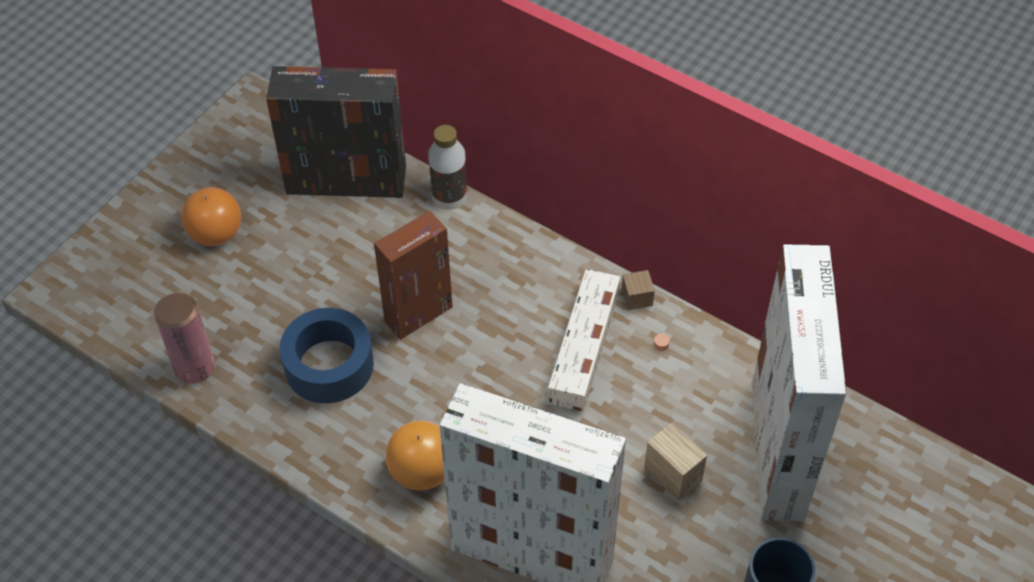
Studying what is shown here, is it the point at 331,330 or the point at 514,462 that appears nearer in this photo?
the point at 514,462

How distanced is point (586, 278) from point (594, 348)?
11.1 centimetres

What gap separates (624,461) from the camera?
6.048 feet

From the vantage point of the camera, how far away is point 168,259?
2.030 m

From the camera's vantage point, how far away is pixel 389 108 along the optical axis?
1.941 metres

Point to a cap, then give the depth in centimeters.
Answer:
(662, 342), 193.2 centimeters

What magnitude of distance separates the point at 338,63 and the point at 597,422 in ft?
2.742

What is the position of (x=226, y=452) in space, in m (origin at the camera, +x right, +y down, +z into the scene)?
(-0.366, 0.203, 1.879)

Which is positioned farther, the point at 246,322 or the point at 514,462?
the point at 246,322

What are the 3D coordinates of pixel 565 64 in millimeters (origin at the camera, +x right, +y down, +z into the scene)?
(67, -312, 2049)

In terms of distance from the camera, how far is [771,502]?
175.7 centimetres

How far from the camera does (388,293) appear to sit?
1.888 m

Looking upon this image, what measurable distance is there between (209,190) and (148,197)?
0.133 meters

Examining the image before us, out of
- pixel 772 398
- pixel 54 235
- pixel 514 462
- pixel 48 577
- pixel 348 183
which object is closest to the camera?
pixel 514 462

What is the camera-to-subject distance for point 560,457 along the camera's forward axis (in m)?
1.514

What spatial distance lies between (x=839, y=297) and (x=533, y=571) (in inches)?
24.43

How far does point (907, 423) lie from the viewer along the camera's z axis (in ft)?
6.143

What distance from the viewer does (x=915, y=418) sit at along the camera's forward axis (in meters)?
2.147
